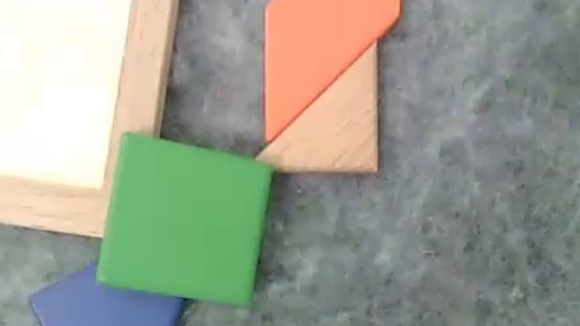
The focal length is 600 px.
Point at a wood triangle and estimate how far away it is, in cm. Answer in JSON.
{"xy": [334, 137], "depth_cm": 15.9}
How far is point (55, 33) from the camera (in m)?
0.149
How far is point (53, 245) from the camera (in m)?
0.154
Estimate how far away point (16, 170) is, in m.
0.148
